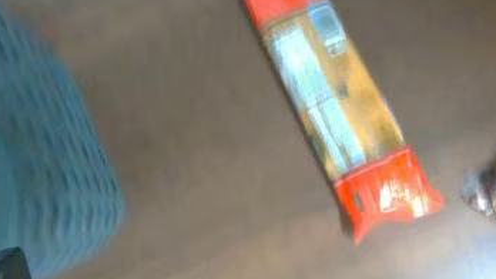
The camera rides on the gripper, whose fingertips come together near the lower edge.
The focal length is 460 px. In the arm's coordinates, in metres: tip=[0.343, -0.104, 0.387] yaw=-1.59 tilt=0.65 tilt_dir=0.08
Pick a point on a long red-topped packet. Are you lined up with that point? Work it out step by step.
Long red-topped packet: at (384, 190)
Going straight down, the gripper lands at: (305, 220)
Offset right in the image ≈ 0.077 m
Offset up in the image ≈ 0.030 m
Image right, in the arm's axes = (cos(yaw), sin(yaw)) = (cos(-1.59), sin(-1.59)) = (-0.019, -1.000)
Image up, in the arm's axes = (-sin(yaw), cos(yaw)) = (1.000, -0.019)
Move = offset right × image right + offset up × image up = 0.077 × (-0.019, -1.000) + 0.030 × (1.000, -0.019) = (0.029, -0.078) m
Goal = tip + move = (0.343, -0.104) + (0.029, -0.078) = (0.372, -0.182) m
Distance to move = √(0.029² + (-0.078)²) = 0.083 m
Lined up (within 0.02 m)? 0.083 ≥ 0.02, so no
